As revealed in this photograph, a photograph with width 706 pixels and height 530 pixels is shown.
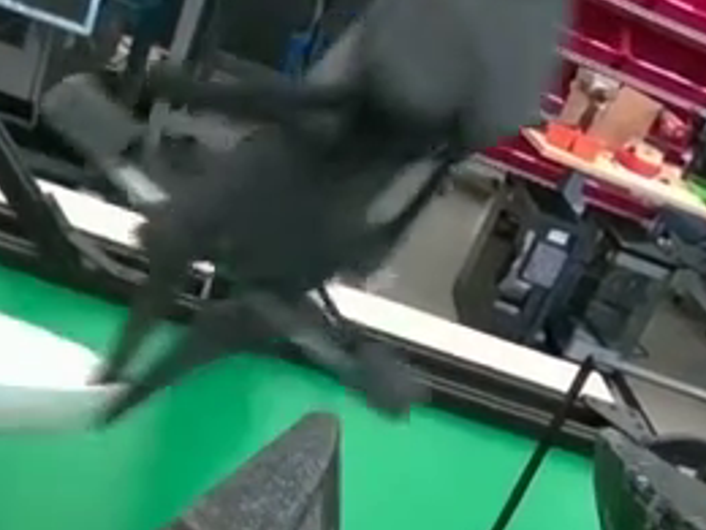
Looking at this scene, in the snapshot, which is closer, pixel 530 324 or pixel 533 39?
pixel 533 39

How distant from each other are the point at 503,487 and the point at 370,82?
41.4 centimetres

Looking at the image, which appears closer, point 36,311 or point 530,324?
point 36,311

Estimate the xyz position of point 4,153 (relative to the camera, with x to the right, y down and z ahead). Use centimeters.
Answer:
(-24.4, -7.7, 62.0)

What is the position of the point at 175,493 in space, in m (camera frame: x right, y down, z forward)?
(-0.100, 0.129, 0.492)

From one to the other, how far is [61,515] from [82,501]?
15 millimetres

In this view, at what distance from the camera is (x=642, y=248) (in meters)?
2.928

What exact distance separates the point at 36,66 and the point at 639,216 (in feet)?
6.860

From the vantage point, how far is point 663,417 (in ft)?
9.425

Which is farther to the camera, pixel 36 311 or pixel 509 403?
pixel 509 403

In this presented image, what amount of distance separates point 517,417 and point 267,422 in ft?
0.736

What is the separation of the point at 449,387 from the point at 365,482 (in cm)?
16.4

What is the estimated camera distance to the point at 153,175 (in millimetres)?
356

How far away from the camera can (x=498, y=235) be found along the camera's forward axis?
320.7 centimetres

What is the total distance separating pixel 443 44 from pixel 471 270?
9.733 ft

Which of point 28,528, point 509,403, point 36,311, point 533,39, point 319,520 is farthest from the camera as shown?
point 509,403

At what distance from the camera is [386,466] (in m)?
0.596

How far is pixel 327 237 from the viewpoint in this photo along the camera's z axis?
1.061 feet

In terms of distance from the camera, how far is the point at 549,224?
9.510 ft

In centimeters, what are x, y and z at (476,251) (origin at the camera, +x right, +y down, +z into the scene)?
(46.3, -4.8, 328.4)

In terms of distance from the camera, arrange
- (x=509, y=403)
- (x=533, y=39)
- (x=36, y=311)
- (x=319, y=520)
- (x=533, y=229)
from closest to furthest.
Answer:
(x=319, y=520) → (x=533, y=39) → (x=36, y=311) → (x=509, y=403) → (x=533, y=229)

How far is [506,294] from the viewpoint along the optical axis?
2984mm

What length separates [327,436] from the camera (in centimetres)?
9.6
